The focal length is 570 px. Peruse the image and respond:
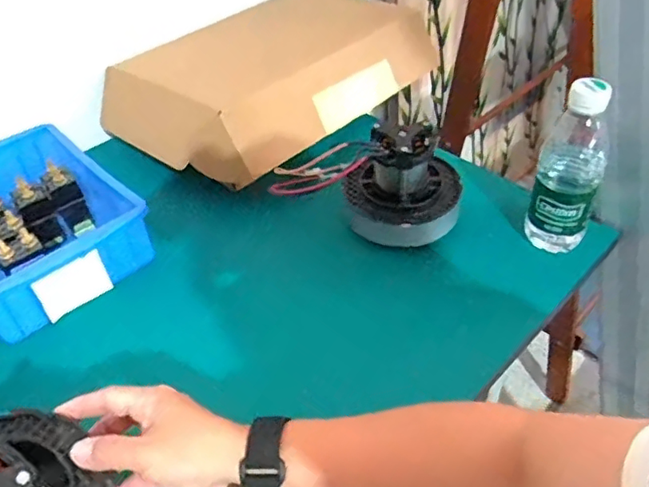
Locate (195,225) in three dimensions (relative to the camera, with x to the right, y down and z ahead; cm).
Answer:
(-14.1, -2.0, 62.5)

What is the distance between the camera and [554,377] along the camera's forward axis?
1222 mm

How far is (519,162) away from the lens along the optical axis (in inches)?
72.30

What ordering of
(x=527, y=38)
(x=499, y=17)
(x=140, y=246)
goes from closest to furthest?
(x=140, y=246)
(x=499, y=17)
(x=527, y=38)

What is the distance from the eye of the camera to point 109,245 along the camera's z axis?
0.56 m

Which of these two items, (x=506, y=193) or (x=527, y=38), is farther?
(x=527, y=38)

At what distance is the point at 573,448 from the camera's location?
32.1 centimetres

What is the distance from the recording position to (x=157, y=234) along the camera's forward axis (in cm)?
61.8

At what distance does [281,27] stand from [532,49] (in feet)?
3.15

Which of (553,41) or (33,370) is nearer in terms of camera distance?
(33,370)

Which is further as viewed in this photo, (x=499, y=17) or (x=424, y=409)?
(x=499, y=17)

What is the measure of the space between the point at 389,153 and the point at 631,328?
0.38 metres

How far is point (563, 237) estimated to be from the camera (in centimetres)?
56.4

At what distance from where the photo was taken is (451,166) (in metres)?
0.65

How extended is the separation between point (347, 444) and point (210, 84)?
2.280ft

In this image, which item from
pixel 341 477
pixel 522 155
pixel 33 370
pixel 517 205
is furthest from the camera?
pixel 522 155

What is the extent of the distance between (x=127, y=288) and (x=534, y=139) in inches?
60.39

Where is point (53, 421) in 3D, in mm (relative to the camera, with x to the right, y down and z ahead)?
(-185, 121, 394)

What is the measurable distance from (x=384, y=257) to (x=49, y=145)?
0.42 metres

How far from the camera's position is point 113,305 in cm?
57.5

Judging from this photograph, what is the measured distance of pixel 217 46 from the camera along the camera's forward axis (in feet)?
2.89

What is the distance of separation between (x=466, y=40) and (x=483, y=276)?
74.2cm

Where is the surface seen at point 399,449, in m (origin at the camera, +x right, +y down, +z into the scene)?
(0.046, 0.125, 0.348)
